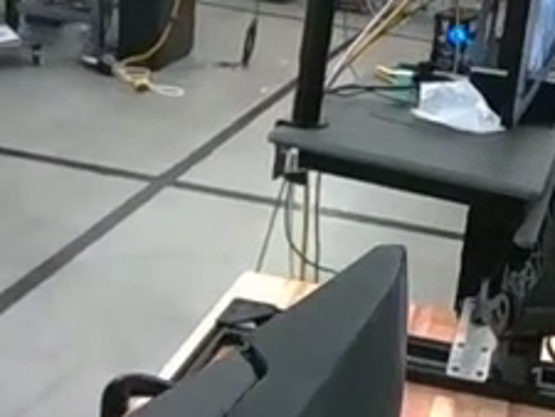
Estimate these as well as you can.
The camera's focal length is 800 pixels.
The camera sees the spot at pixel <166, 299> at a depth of 282 cm.
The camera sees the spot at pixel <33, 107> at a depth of 434 cm.
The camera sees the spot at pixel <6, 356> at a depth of 254 cm.
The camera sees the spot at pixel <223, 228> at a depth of 328 cm.
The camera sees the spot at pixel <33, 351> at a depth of 257 cm.
